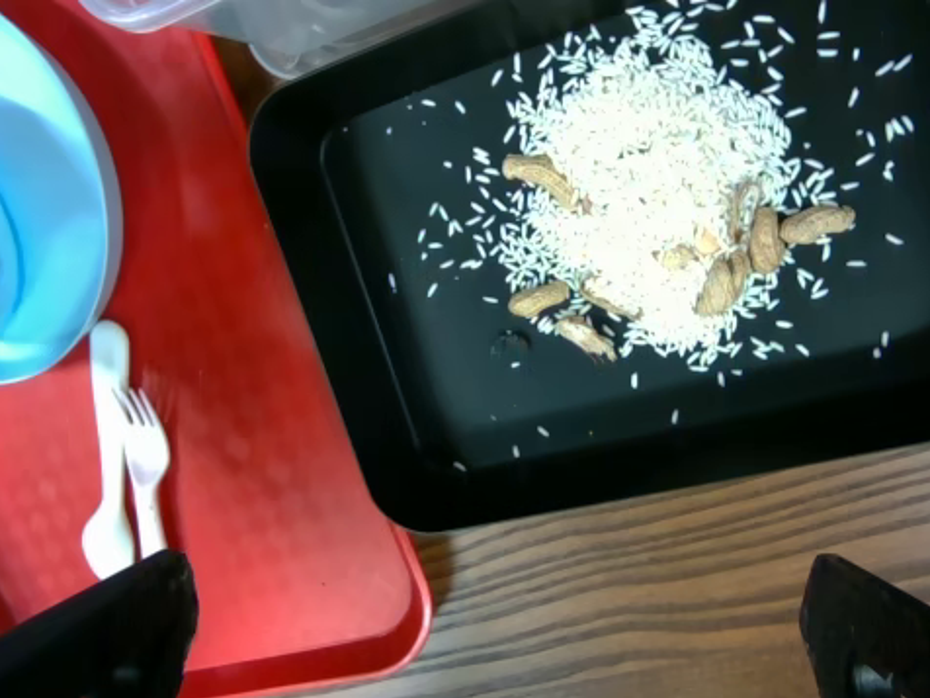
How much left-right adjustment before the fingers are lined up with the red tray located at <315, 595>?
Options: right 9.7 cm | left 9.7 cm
left 9.7 cm
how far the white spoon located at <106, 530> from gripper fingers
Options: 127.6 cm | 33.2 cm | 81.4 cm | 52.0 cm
33.2 cm
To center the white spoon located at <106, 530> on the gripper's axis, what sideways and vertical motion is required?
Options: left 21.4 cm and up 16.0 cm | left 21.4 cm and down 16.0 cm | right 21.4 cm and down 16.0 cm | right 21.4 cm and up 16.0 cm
left 21.4 cm and down 16.0 cm
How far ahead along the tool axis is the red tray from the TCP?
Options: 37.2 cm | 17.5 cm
17.5 cm
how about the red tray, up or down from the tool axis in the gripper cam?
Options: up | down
down
